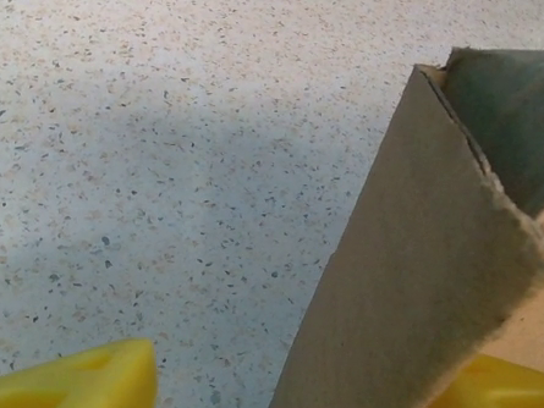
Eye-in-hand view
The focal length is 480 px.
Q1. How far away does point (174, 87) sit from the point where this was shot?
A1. approx. 0.283 m

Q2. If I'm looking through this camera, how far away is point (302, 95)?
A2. approx. 0.312 m

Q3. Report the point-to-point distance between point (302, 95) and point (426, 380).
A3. approx. 0.265 m

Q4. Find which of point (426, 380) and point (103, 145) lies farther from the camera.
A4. point (103, 145)

